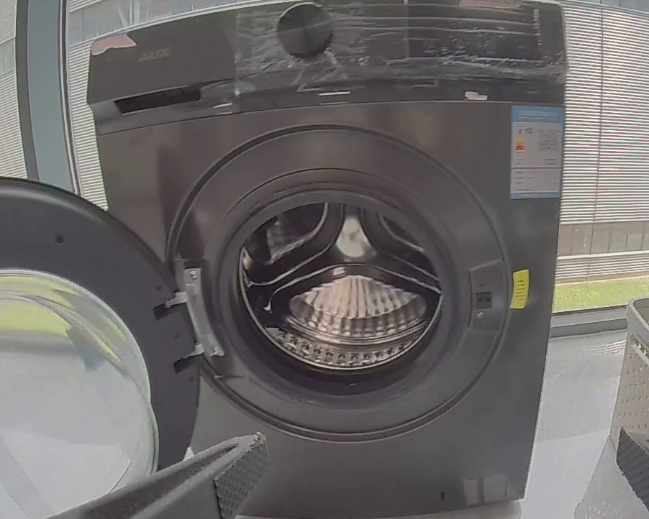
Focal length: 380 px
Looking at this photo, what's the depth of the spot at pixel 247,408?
22.7 in
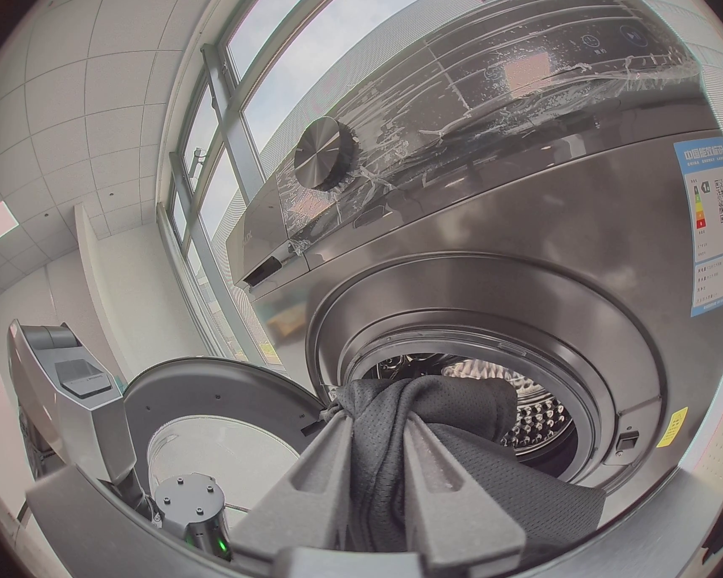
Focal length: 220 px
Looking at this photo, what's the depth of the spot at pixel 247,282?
13.3 in
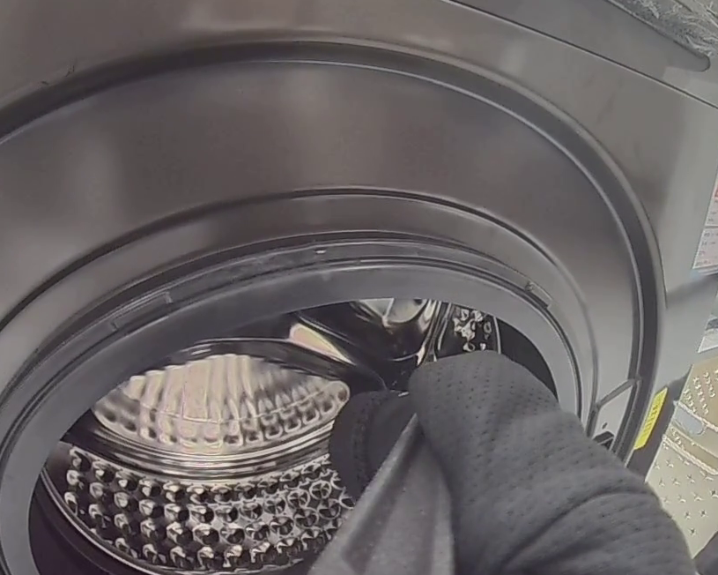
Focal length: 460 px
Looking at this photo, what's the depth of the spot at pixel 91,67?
4.5 in
